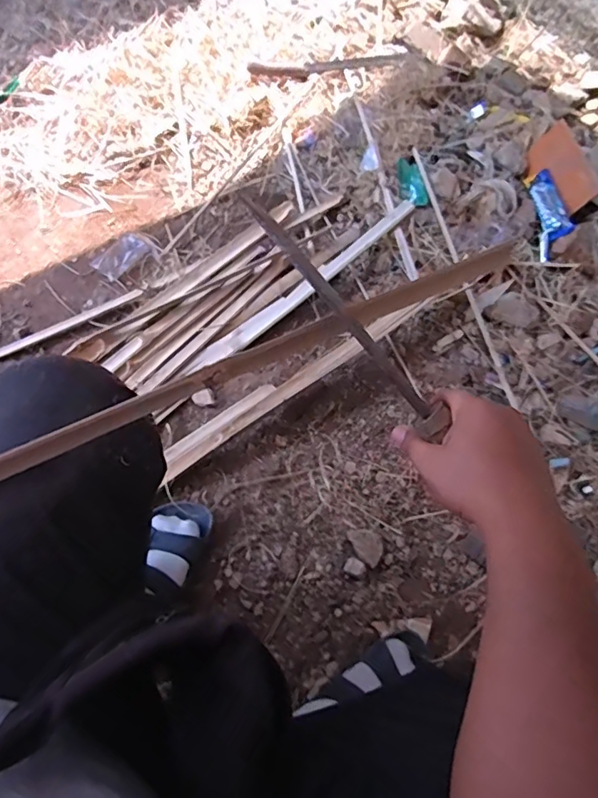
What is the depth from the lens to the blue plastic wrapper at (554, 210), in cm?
101.1
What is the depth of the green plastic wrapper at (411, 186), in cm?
107.6
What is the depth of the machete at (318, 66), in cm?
119.8
